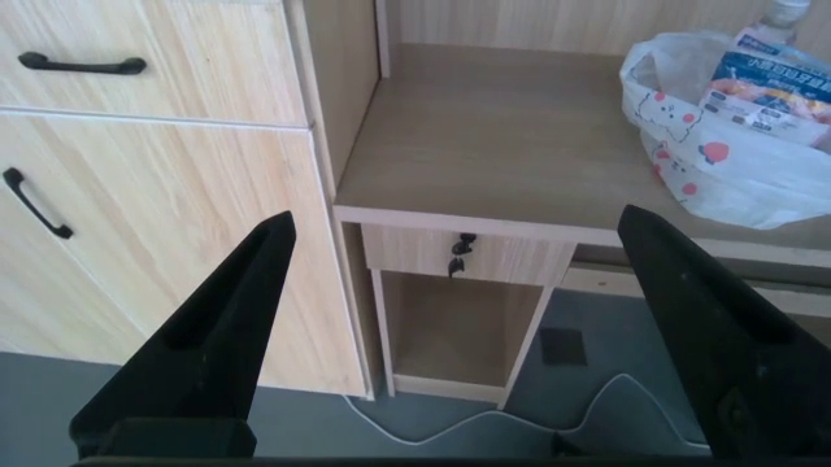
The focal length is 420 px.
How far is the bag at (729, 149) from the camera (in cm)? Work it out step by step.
Actual size ~ 28.1 cm
Edge pixels: (639, 43), (790, 221)
Size in the image = sqrt((790 - 639)**2 + (221 - 43)**2) = 233 px
Depth = focal length * actual size / size in the image = 420 * 28.1 / 233 = 50.7 cm
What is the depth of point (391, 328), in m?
0.791
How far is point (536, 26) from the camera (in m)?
0.706
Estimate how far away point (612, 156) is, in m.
0.568
